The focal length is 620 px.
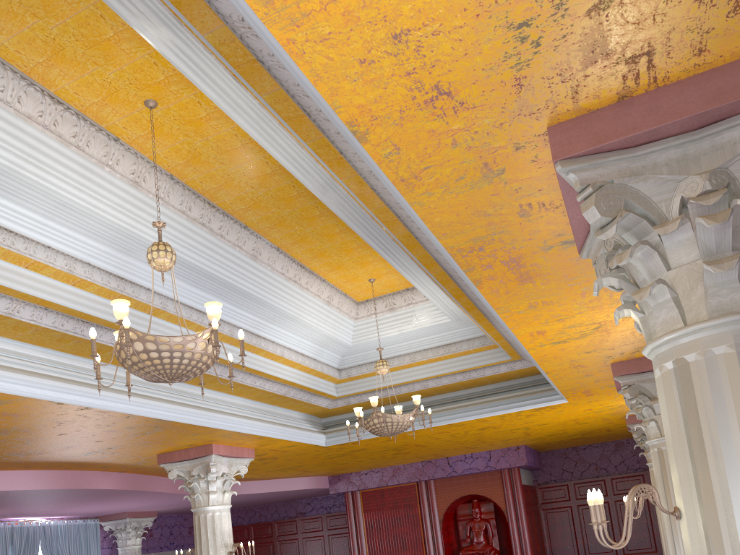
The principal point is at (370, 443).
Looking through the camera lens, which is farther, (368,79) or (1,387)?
(1,387)

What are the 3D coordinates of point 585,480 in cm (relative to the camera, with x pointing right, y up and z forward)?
(536, -92, 1538)

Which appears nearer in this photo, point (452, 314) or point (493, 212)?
point (493, 212)

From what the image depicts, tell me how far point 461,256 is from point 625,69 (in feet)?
4.86

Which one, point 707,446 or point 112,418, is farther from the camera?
point 112,418

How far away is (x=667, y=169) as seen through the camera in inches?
95.8

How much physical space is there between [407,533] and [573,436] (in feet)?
15.0

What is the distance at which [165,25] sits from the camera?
3241 millimetres

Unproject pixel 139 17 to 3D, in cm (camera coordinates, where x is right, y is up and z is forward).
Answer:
(-118, 219, 318)

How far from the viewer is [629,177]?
2466mm

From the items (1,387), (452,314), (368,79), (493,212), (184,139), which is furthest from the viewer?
(452,314)

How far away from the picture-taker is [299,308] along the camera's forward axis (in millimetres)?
7679

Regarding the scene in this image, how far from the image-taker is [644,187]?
248 cm

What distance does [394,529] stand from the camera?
603 inches

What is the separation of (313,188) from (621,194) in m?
3.01

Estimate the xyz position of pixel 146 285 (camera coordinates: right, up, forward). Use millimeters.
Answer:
(-2147, 1517, 5940)

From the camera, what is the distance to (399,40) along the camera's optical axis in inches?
77.6

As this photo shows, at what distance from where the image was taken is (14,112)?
162 inches

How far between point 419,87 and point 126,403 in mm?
5114

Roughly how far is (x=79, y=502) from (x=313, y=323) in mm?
6939

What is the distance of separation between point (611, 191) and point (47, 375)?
5080 mm

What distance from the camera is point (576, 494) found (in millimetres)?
15458

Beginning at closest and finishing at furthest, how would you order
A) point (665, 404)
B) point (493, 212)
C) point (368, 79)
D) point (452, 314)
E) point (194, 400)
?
point (368, 79) < point (665, 404) < point (493, 212) < point (194, 400) < point (452, 314)
